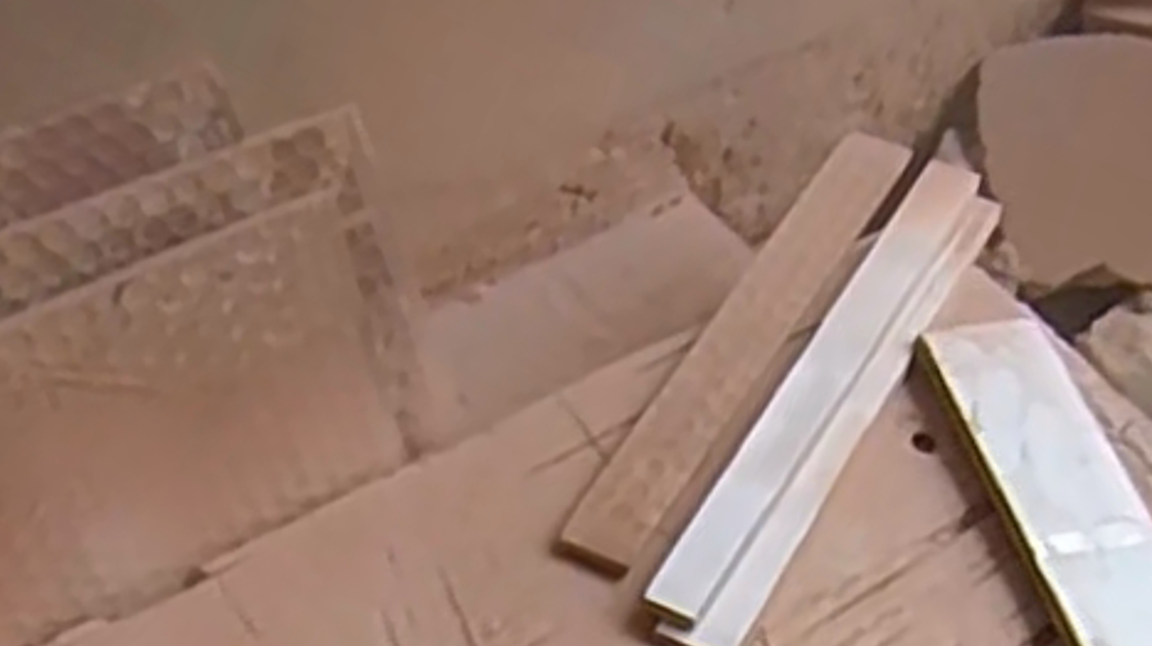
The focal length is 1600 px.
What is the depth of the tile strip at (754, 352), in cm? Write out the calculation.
Edge pixels: (889, 142), (584, 562)
Real span ≈ 19.9 cm
Apparent span = √((889 - 584)² + (562 - 142)²) = 519 px
Distance = focal length · real span / apparent span = 1600 · 19.9 / 519 = 61.3 cm
